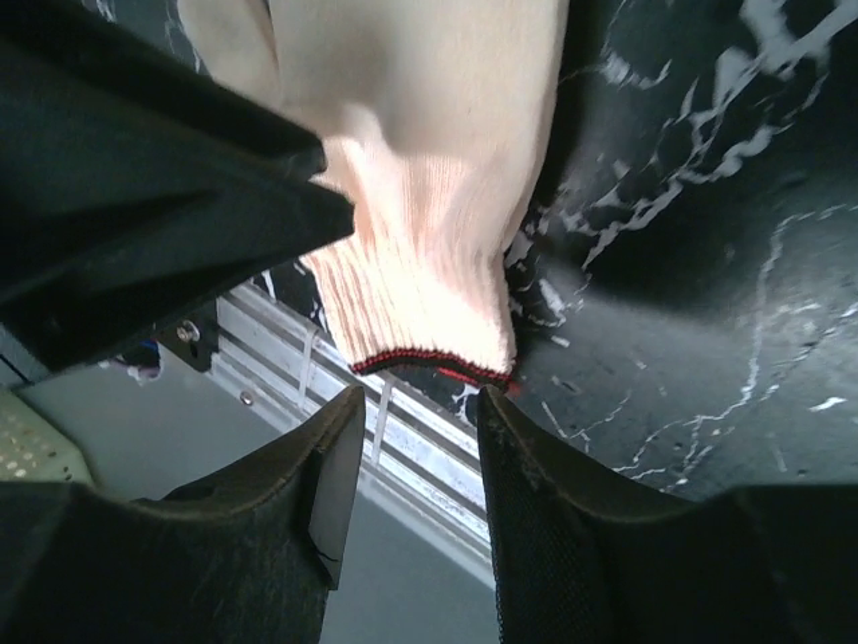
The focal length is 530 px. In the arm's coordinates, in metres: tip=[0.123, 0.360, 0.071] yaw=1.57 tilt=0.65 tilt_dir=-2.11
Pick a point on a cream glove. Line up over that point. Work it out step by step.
Cream glove: at (424, 97)
Going straight down, the gripper lands at: (489, 333)
Offset right in the picture ≈ -0.024 m
Offset up in the picture ≈ 0.072 m
Picture right, in the arm's axes = (cos(yaw), sin(yaw)) = (cos(1.57), sin(1.57)) = (0.001, 1.000)
Picture up, in the arm's axes = (-sin(yaw), cos(yaw)) = (-1.000, 0.001)
Move = offset right · picture right + offset up · picture up = -0.024 · (0.001, 1.000) + 0.072 · (-1.000, 0.001) = (-0.072, -0.024) m
New position = tip + move = (0.123, 0.360) + (-0.072, -0.024) = (0.051, 0.336) m
Length of the move = √((-0.072)² + (-0.024)²) = 0.076 m
Lined up to begin with (within 0.02 m)? 0.076 ≥ 0.02, so no
